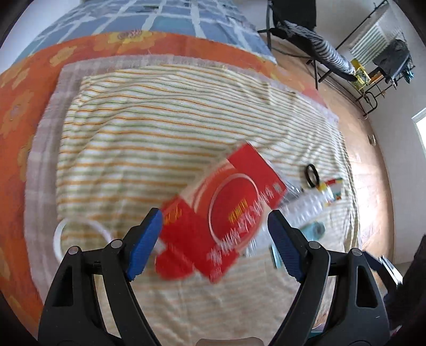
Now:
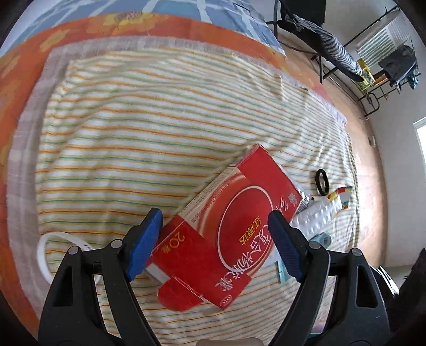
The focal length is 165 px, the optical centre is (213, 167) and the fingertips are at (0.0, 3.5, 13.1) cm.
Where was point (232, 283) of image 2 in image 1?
[222, 258]
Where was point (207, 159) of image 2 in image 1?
[202, 155]
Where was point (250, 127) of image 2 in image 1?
[239, 129]
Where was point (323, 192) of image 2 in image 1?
[313, 184]
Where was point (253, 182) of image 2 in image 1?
[241, 172]
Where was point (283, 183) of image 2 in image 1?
[269, 174]
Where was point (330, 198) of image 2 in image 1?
[319, 189]
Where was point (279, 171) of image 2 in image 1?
[265, 164]
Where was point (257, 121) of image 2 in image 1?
[246, 123]
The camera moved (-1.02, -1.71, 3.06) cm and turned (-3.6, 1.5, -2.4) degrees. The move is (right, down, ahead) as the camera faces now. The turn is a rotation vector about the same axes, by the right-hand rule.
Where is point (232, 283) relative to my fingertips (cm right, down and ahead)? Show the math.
Same point in image 1: (222, 258)
Lens distortion: too large to triangulate
Depth: about 10.3 cm
Right of the camera: about 1.4 cm
Down from the camera: about 8.9 cm
Offset = (right, down, depth) - fingertips = (1.4, 8.9, 10.3) - (0.0, 3.5, 13.1) = (1.4, 5.4, -2.8) cm
If I closed now, would that point be between the fingertips? no
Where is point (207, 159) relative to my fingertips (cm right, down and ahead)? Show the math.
Same point in image 1: (202, 155)
Lens distortion: small
Without the rotation = (202, 155) rotated by (3.6, -1.5, 2.4) degrees = (198, 144)
Shift in y = 144 - 159 = -15 px
Pixels from centre = 144 - 167 = -23 px
Depth = (focal length * move down - pixels from centre * move ahead) / shift = (165 * (-1.71) - (-23) * 3.06) / (-15) = (-282.15 - (-70.38)) / (-15) = -211.77 / (-15) = 14.1 cm
Right of the camera = (x - centre x) * depth / focal length = (207 - 213) * 14.1 / 165 = -0.5 cm
Down from the camera = (y - centre y) * depth / focal length = (159 - 167) * 14.1 / 165 = -0.7 cm
Offset = (right, down, depth) - fingertips = (-0.5, -0.7, 14.1) - (0.0, 3.5, 13.1) = (-0.5, -4.2, 1.0) cm
If I closed now, would that point be between the fingertips? no
